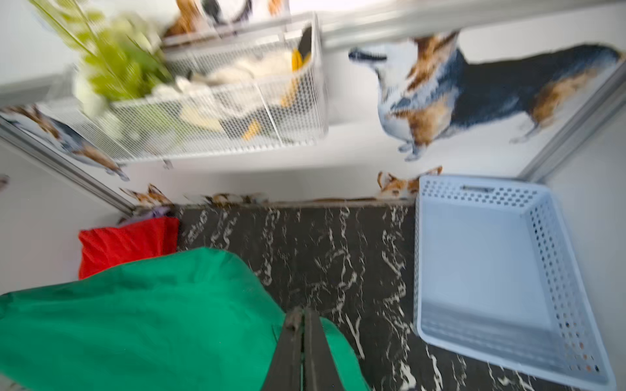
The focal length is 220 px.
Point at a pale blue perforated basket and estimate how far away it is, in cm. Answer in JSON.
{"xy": [474, 270], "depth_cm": 48.0}
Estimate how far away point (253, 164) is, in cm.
57.8
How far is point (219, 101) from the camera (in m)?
0.281
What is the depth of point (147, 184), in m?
0.692
